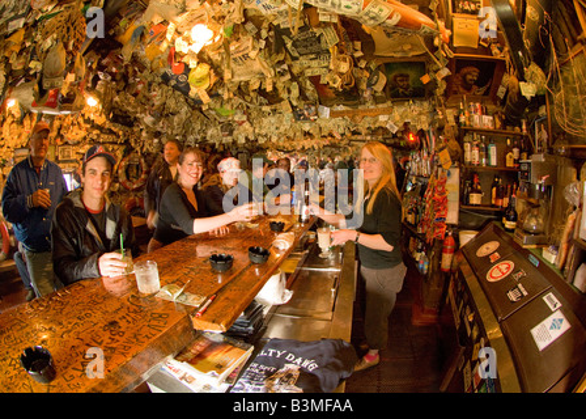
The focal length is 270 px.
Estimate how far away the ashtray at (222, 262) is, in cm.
146.3
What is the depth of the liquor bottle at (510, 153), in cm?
360.7
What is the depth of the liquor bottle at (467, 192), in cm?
378.1
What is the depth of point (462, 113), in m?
3.609
